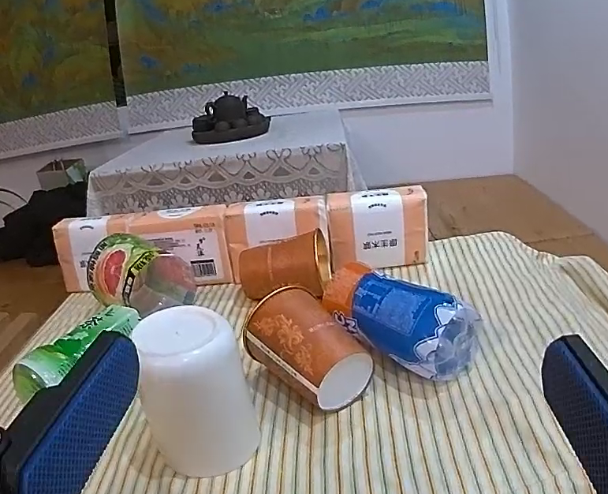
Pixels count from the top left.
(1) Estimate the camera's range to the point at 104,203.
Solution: 49.9 inches
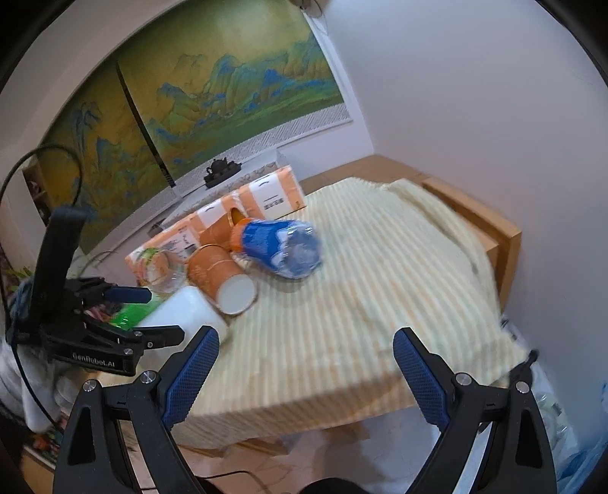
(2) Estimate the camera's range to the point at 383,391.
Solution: 6.2 inches
